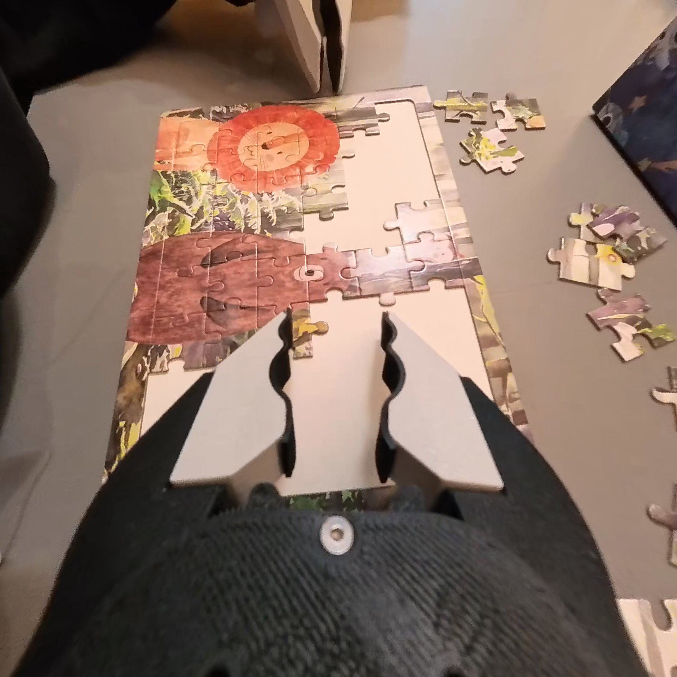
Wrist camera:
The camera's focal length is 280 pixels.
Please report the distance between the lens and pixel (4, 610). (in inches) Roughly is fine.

5

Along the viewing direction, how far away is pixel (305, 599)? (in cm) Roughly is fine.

4

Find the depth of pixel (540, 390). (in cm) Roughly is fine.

15

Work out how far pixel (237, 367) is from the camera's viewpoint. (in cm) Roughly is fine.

9

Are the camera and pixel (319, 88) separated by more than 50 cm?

no

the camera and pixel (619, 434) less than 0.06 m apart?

no

